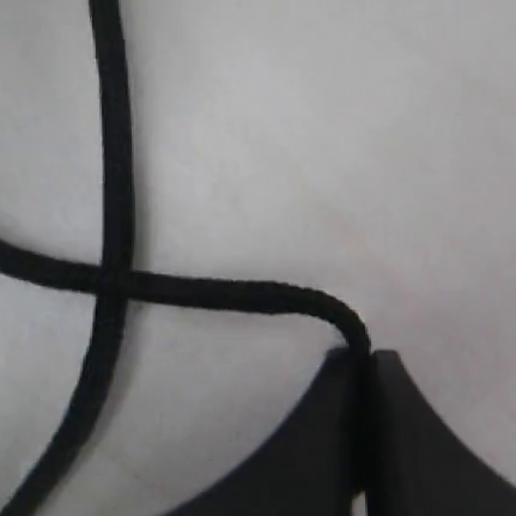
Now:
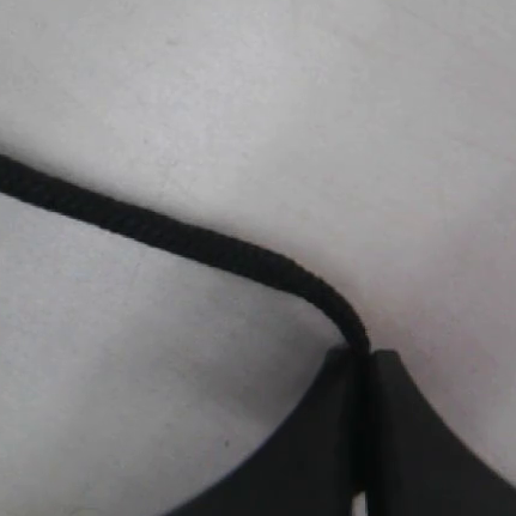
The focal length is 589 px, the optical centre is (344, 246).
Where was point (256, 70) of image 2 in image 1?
[443, 169]
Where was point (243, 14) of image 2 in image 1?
[441, 127]
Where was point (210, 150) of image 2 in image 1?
[397, 223]
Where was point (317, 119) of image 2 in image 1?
[482, 214]
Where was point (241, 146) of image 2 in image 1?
[421, 224]
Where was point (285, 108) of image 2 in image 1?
[459, 202]
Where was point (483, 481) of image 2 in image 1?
on the gripper
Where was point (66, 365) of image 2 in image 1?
[252, 375]
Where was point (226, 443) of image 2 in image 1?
hidden
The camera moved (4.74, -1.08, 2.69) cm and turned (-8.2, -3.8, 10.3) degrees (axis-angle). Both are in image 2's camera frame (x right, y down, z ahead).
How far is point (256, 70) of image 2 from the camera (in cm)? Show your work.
Same point in image 1: (443, 169)
Lens distortion: small
With the camera's turn undone = (443, 169) rotated by (8.2, 3.8, -10.3) degrees = (463, 59)
Disparity in x = 463 - 256 = 207 px
Pixels from centre = 463 - 344 = 119 px
Depth = (focal length * move right - pixels from centre * move ahead) / disparity = (589 * 4.74 - 119 * 2.69) / 207 = (2791.86 - 320.11) / 207 = 2471.75 / 207 = 11.9 cm
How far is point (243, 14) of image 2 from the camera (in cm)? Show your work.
Same point in image 1: (441, 127)
Lens distortion: small
With the camera's turn undone = (441, 127) rotated by (8.2, 3.8, -10.3) degrees = (454, 14)
Disparity in x = 454 - 243 = 211 px
Pixels from centre = 454 - 344 = 110 px
Depth = (focal length * move right - pixels from centre * move ahead) / disparity = (589 * 4.74 - 110 * 2.69) / 211 = (2791.86 - 295.9) / 211 = 2495.96 / 211 = 11.8 cm
